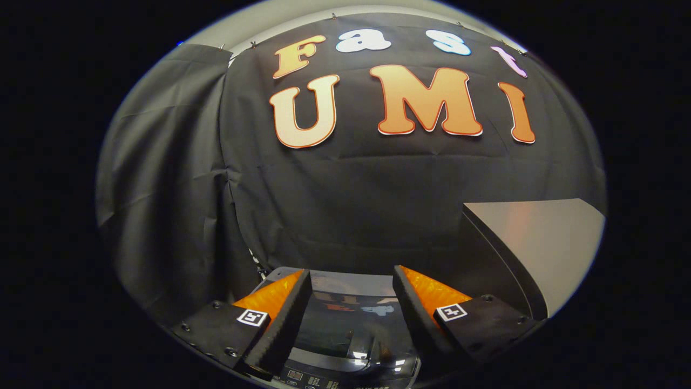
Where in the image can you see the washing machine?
[351,346]

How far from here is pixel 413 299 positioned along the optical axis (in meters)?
0.091

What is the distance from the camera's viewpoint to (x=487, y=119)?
28.8 cm

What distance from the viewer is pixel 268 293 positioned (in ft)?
0.319
